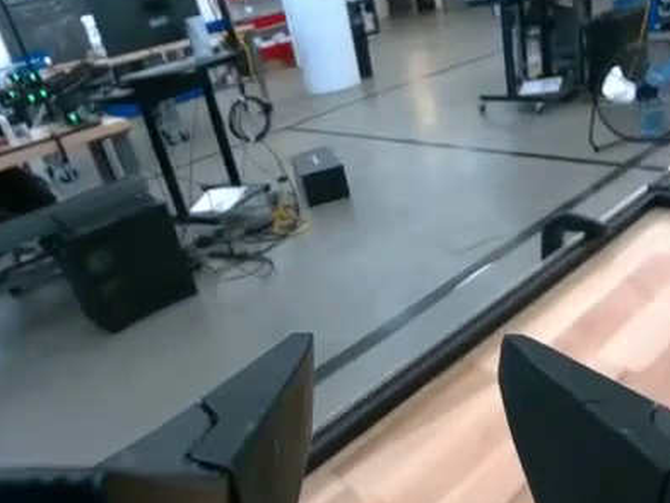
Depth ordering question: point (465, 365) in front of point (305, 438) relative to the camera? (Y/N) N.
point (156, 313) vs point (139, 414), which is further away point (156, 313)
What's the z-distance of point (16, 368) from the camera in m? 2.39
